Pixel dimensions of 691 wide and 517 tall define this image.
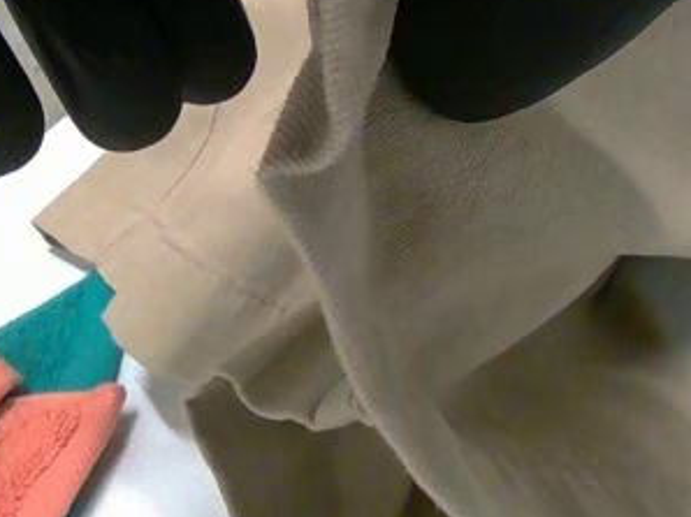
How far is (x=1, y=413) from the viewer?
28.9 centimetres

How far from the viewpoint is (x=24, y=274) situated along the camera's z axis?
42.8cm

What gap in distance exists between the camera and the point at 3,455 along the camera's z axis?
26.9 centimetres

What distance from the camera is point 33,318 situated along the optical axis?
369mm

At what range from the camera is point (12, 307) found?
0.405 metres

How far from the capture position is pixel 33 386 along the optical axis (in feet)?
1.050

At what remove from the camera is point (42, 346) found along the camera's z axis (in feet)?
1.123

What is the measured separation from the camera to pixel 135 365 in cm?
30.9

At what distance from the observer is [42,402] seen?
0.289 metres
